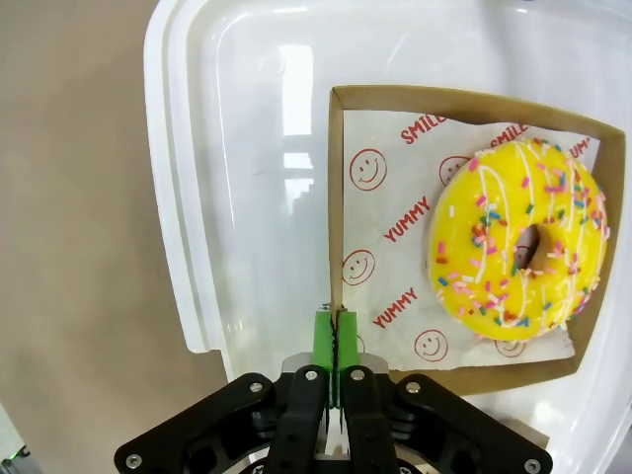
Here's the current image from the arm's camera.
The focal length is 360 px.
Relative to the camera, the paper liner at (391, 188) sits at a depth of 0.156 meters.
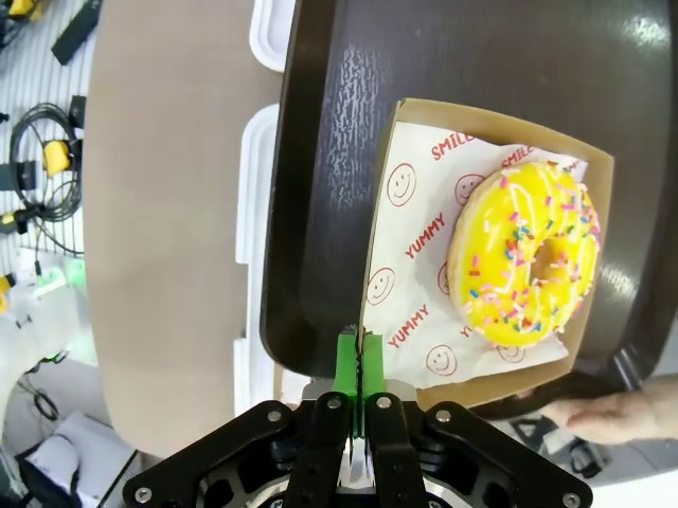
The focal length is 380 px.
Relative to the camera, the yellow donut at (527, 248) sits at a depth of 0.145 meters.
